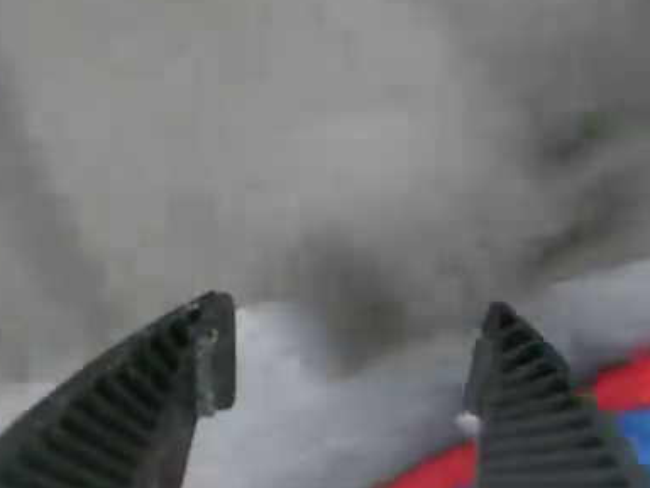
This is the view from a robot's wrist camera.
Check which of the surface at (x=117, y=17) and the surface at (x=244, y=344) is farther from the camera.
surface at (x=244, y=344)
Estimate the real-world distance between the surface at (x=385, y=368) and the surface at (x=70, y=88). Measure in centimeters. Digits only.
10.4
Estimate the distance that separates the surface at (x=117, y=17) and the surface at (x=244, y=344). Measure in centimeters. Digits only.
8.4
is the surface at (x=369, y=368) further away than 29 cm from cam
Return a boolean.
False
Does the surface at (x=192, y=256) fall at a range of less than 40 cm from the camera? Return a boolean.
True
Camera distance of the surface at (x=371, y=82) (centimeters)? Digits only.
16.7
